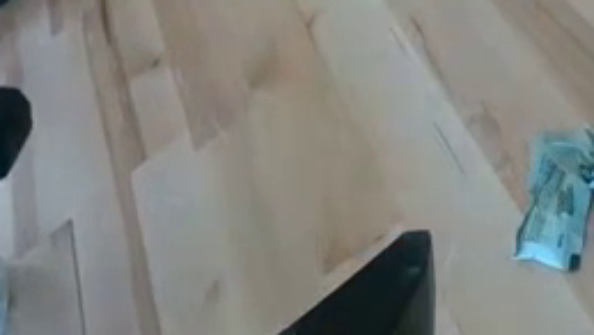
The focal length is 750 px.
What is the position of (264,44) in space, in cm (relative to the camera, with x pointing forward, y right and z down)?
(44.6, -1.7, -7.2)

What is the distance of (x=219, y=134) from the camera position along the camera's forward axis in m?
0.431

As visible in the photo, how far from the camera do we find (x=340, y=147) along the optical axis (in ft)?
1.217

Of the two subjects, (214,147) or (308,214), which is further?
(214,147)

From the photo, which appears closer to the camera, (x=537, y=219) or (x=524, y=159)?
(x=537, y=219)

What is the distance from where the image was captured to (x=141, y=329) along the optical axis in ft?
1.295

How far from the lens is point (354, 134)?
1.213 feet

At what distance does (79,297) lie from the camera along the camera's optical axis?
1.425ft

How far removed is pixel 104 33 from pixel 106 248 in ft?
0.597

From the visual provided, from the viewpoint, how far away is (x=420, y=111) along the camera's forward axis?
0.351 meters

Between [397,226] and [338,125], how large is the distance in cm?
7.3

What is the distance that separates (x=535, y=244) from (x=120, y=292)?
22.9cm

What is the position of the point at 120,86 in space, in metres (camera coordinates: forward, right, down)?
(0.510, -0.109, -0.053)

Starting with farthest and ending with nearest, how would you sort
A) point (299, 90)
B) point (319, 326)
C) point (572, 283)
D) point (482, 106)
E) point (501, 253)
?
point (299, 90) > point (482, 106) > point (501, 253) > point (572, 283) > point (319, 326)

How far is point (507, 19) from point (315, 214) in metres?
0.131

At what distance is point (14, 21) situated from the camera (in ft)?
2.107

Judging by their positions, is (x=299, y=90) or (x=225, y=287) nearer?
(x=225, y=287)

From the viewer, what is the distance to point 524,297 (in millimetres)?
276

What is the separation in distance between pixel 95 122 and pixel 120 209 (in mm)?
82

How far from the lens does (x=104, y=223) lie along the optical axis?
452 millimetres

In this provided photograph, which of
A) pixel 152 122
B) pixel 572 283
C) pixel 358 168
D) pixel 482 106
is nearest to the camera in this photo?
pixel 572 283

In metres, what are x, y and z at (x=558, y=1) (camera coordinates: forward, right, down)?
(0.332, 0.122, -0.079)

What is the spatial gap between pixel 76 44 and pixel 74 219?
0.508 ft
